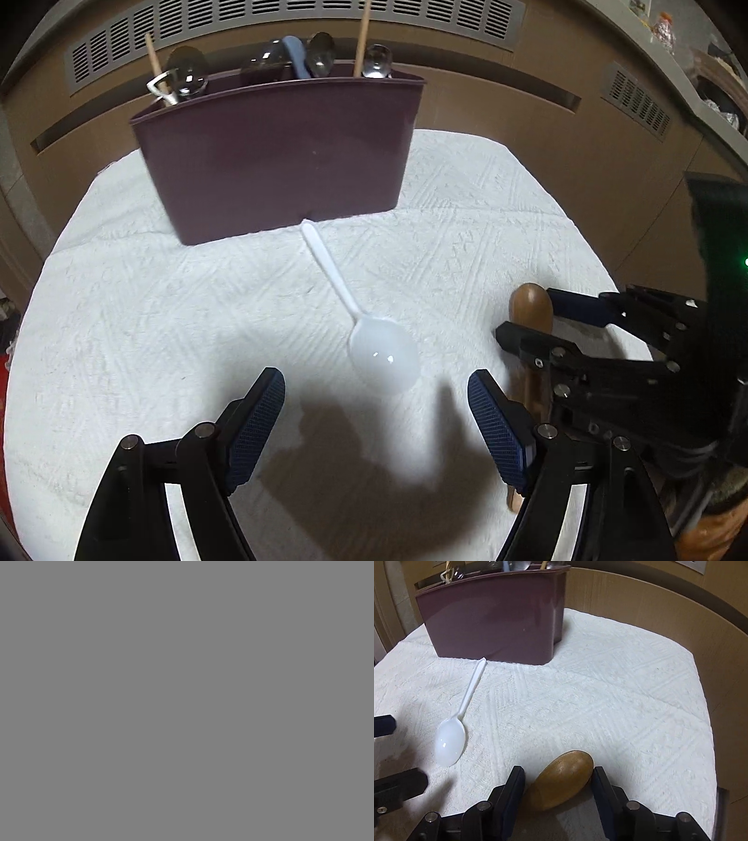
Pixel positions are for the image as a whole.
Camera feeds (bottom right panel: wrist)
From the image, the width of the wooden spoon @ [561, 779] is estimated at 0.024 m.
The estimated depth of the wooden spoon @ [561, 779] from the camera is 0.106 m.
